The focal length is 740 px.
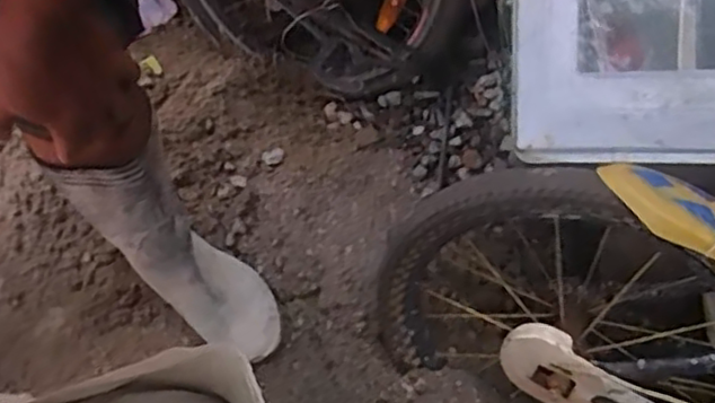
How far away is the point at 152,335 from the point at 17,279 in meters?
0.204

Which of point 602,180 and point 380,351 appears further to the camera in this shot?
point 380,351

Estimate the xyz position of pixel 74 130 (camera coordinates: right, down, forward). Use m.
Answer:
(-0.227, -0.060, 0.612)

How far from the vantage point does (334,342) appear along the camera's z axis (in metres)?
0.946

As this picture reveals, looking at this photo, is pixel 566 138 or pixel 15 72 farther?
pixel 566 138

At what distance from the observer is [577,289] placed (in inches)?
31.44

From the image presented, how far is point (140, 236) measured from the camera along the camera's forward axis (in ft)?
2.803

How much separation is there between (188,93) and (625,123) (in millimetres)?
646

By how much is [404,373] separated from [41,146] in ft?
1.561

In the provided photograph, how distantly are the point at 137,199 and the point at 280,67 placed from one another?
0.419m

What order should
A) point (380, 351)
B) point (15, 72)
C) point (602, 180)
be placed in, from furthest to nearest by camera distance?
point (380, 351)
point (602, 180)
point (15, 72)

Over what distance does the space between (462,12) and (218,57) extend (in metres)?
0.380

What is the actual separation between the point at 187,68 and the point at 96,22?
563 millimetres

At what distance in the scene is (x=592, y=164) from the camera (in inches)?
26.60

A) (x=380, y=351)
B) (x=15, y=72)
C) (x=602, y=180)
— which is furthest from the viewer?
(x=380, y=351)

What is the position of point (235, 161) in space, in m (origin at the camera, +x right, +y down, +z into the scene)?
(-0.169, -0.059, 1.047)

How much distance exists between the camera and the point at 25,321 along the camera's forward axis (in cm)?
102.8

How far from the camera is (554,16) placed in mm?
689

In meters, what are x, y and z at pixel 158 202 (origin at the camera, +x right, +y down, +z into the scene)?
(-0.214, -0.002, 0.821)

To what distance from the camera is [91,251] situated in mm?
1055

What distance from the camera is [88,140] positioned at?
0.634 metres

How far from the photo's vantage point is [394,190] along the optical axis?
99.8 centimetres

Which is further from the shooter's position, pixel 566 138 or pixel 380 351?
pixel 380 351
